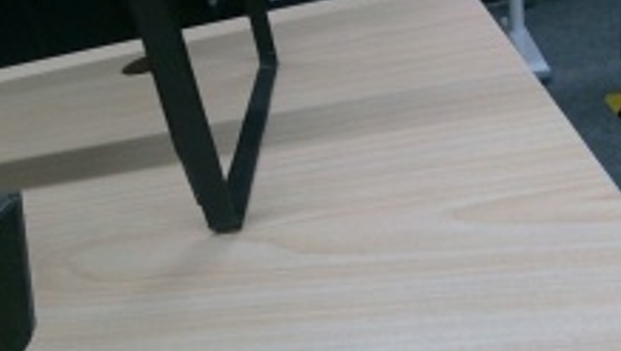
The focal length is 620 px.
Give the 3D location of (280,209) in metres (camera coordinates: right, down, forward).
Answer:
(-0.017, 0.020, 0.354)

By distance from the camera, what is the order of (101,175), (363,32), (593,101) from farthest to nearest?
(593,101) > (363,32) > (101,175)

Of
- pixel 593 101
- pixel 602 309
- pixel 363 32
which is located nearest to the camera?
pixel 602 309

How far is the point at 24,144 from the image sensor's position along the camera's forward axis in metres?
0.53

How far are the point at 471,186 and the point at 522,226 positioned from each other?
0.04 m

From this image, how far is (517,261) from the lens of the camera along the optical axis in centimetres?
28.1

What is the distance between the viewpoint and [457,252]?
293 millimetres

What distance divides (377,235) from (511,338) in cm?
9.1

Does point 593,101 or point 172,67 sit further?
point 593,101

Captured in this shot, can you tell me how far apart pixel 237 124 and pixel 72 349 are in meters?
0.23

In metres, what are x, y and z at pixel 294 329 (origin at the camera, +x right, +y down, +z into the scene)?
(-0.007, 0.066, 0.265)

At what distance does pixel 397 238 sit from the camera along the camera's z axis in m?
0.31

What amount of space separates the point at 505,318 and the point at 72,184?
0.32 meters

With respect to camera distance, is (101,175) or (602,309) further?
(101,175)

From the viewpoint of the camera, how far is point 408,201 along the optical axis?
33.9cm

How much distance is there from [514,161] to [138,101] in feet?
1.17

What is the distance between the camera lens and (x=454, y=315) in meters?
0.26

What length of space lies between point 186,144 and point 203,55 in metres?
0.33

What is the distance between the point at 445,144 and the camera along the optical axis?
15.26 inches

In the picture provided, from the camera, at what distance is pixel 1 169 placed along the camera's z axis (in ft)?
1.60

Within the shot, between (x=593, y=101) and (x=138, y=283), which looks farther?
(x=593, y=101)

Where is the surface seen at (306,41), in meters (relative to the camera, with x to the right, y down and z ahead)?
(-0.005, -0.136, 0.630)

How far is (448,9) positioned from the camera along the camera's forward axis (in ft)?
2.09
